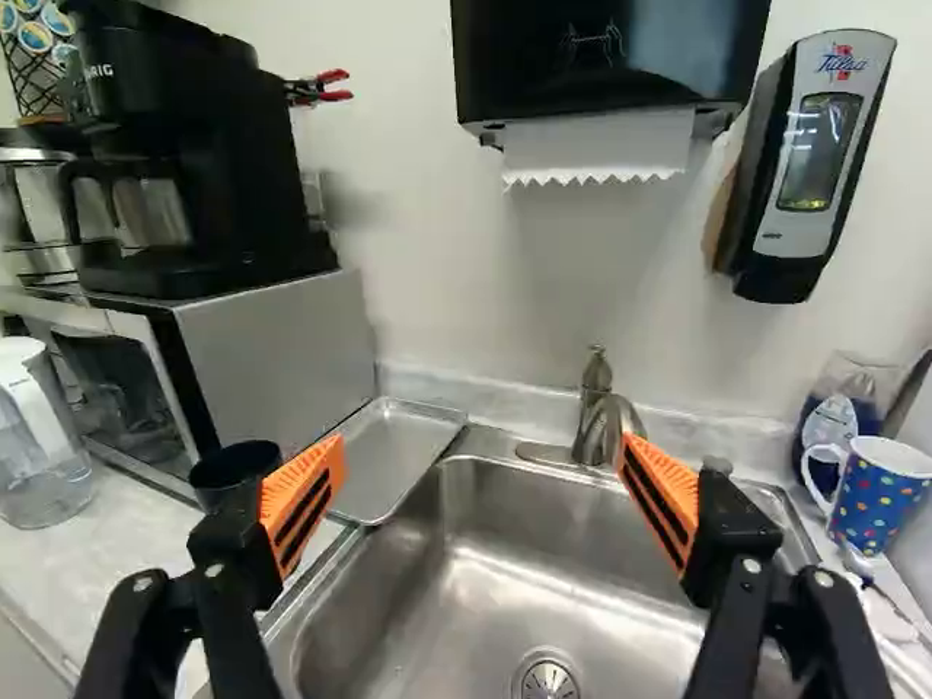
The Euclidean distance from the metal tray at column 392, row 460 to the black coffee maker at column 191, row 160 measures 0.551 m.
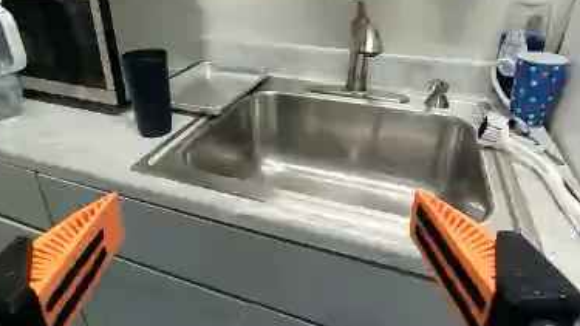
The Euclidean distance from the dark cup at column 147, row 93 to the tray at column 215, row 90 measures 0.287 m.
